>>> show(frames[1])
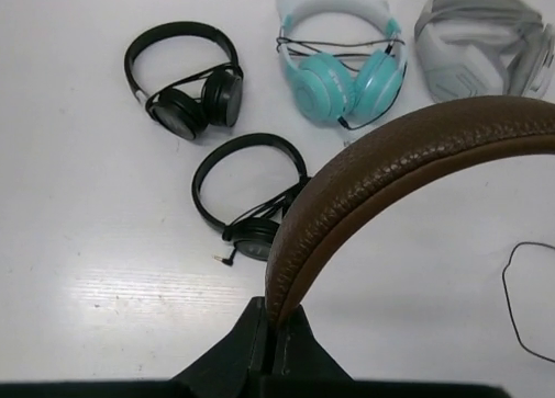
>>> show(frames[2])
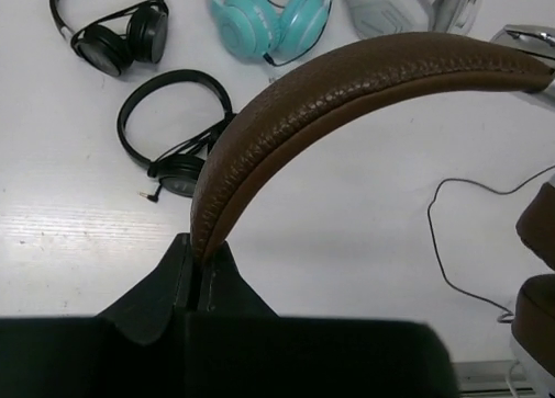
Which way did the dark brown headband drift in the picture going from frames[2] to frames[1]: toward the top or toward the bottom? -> toward the bottom
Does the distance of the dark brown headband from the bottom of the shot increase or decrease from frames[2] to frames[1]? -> decrease
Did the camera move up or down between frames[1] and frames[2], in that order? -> down
